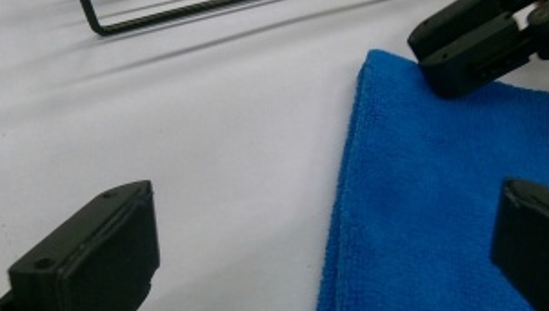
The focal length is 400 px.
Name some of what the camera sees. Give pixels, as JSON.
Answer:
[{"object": "cloth", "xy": [488, 230]}]

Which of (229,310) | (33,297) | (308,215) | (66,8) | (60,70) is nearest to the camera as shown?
(33,297)

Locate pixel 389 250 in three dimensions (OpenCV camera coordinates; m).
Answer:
(0.042, 0.034, 0.140)

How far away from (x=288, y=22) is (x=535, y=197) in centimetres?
16.7

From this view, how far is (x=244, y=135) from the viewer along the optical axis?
0.173 meters

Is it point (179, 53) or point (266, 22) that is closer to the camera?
point (179, 53)

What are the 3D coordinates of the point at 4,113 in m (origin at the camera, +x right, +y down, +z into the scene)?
(-0.112, -0.017, 0.167)

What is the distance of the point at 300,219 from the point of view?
15.2 centimetres

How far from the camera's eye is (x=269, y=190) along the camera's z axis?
158 millimetres

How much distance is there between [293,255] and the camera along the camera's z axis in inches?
5.64

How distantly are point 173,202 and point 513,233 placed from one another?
11.3cm

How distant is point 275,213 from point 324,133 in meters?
0.046

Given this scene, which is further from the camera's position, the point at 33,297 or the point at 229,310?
the point at 229,310

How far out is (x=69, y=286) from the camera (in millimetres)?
60

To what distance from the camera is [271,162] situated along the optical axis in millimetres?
166

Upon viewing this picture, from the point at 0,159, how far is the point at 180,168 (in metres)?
0.069

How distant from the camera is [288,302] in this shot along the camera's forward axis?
133mm

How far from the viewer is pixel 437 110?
0.589 ft
